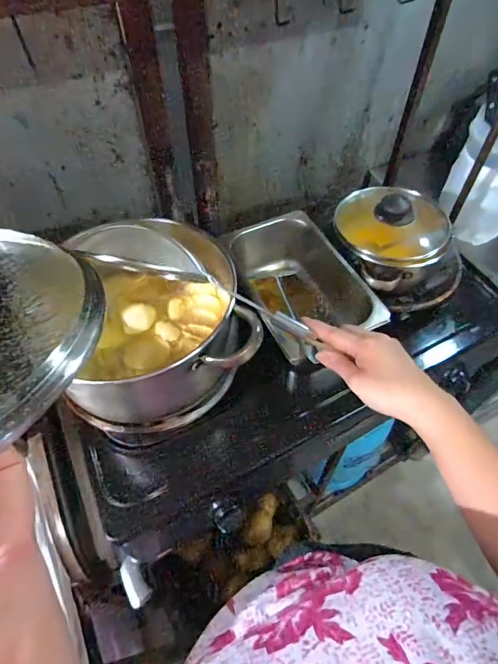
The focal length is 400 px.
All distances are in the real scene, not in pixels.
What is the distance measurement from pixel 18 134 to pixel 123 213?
0.683ft

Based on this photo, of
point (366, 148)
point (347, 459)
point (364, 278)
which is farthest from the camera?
point (366, 148)

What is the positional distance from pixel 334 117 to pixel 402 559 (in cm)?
83.2

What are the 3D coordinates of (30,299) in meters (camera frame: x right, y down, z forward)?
(-0.141, -0.022, 0.274)

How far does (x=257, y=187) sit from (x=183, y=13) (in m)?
0.36

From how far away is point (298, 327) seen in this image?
17.47 inches

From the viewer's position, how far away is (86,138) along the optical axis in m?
0.63

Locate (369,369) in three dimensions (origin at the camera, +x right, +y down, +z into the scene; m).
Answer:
(0.121, 0.037, 0.394)

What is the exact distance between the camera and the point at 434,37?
25.87 inches

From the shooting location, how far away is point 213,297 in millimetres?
570

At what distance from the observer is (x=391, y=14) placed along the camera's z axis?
68.5 centimetres

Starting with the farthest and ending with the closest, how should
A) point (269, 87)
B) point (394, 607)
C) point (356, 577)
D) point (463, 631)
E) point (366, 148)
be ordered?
point (366, 148), point (269, 87), point (356, 577), point (394, 607), point (463, 631)

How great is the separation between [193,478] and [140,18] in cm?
69.3

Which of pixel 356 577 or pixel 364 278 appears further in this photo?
pixel 364 278

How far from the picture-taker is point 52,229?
0.72 metres

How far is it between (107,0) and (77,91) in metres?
0.12

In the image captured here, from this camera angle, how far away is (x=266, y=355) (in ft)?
2.33

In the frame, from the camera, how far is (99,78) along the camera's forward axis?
573 mm

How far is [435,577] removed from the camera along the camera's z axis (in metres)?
0.27

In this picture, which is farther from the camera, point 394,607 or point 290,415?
point 290,415

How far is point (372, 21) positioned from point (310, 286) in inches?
19.54

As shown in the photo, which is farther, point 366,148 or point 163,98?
point 366,148

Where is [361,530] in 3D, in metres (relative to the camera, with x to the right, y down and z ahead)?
(0.340, 0.588, 1.209)
